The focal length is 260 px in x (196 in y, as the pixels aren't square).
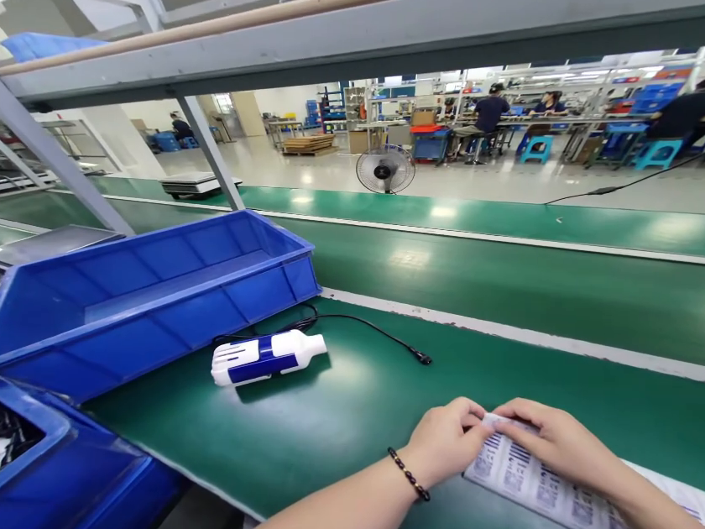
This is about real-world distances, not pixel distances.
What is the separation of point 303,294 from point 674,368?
66.8cm

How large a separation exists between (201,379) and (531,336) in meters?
0.61

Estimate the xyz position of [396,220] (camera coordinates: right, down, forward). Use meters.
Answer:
(0.809, -1.074, 4.766)

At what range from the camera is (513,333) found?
489mm

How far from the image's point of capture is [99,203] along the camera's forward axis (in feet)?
2.39

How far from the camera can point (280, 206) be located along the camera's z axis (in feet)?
18.91

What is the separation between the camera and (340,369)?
0.45 m

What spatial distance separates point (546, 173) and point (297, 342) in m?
6.03

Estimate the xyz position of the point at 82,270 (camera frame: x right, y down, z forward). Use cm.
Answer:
(-60.6, 1.9, 60.8)

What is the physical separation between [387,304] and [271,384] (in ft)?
0.96

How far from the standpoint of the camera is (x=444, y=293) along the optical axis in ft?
3.35

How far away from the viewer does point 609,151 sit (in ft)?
11.26

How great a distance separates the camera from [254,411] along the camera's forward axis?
1.334ft

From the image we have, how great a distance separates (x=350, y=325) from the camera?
529 mm

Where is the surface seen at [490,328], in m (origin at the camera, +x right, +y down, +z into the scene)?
(0.269, 0.166, 0.503)

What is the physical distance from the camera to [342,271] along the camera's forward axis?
4.229 ft
